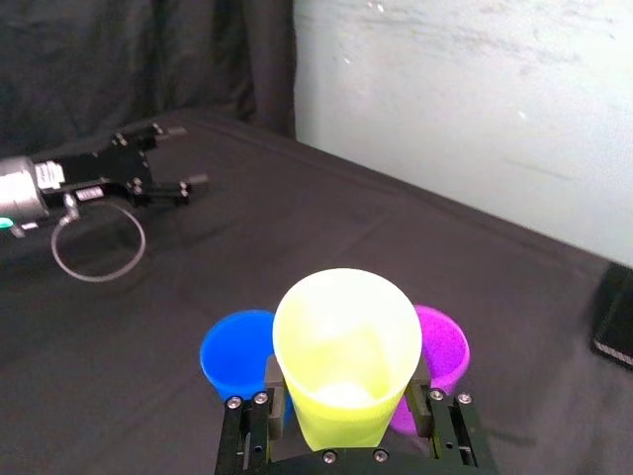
Where along the depth axis is pixel (467, 236), counting from the camera? A rough figure will do.

Around 0.48 m.

What is the true 3D distance from pixel (406, 149) to pixel (45, 114)? A rough figure will do.

Around 0.71 m.

Need depth of pixel (45, 114) from the camera. A rough figure will do.

Around 0.68 m.

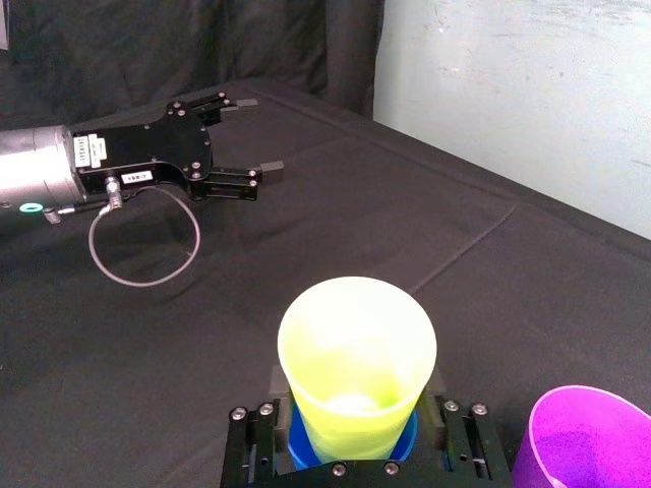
Where along the depth axis is pixel (498, 121), counting from the camera? A rough figure will do.

Around 0.74 m.

What is the true 3D distance from pixel (591, 159) to pixel (87, 47)? A rough figure will do.

Around 0.81 m.

Need depth of pixel (591, 159) from the camera. A rough figure will do.

Around 0.65 m.

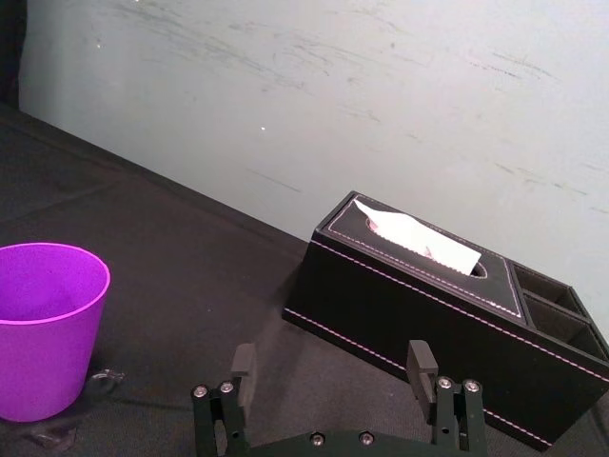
Where along the depth axis is pixel (567, 141), counting from the camera? A rough figure will do.

Around 0.56 m.

What is the true 3D distance from pixel (567, 141) to pixel (114, 269)? A rough figure will do.

Around 0.63 m.

Need depth of pixel (458, 392) from the camera. A rough figure will do.

Around 0.15 m.

